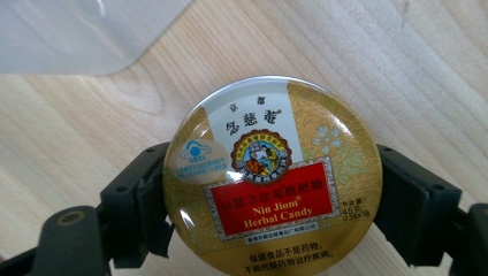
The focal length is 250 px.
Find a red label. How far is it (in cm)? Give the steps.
Pixel: (253, 207)
Edges: (214, 215), (328, 188)
Size in pixels = √((328 − 214)² + (215 − 188)²) = 117 px
Actual size ≈ 3.2 cm
Distance from the camera = focal length × actual size / size in pixels = 250 × 3.2 / 117 = 6.8 cm
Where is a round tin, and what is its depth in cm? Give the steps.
Pixel: (272, 169)
Edges: (164, 175), (381, 175)
Size in pixels = 381 − 164 = 217 px
Actual size ≈ 6.0 cm
Distance from the camera = focal length × actual size / size in pixels = 250 × 6.0 / 217 = 6.9 cm
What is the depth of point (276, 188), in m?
0.069
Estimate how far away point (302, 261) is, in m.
0.074
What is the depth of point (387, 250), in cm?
12.0
